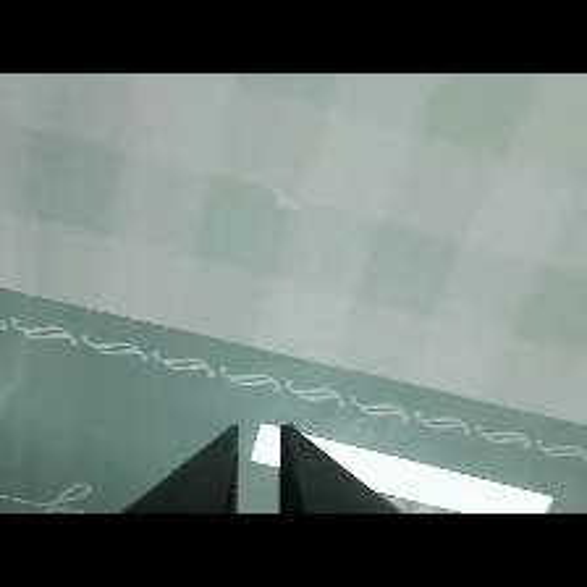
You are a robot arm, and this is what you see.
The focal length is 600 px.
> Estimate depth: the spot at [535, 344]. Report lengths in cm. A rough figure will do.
31 cm from the camera.
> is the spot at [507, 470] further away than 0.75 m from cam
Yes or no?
no
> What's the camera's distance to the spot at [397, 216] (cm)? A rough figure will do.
28 cm from the camera.
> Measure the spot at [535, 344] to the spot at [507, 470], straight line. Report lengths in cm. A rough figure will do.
Roughly 8 cm in a straight line.
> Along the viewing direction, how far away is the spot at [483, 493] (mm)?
Approximately 350 mm.
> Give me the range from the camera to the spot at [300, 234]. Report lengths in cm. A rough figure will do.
Its depth is about 28 cm.
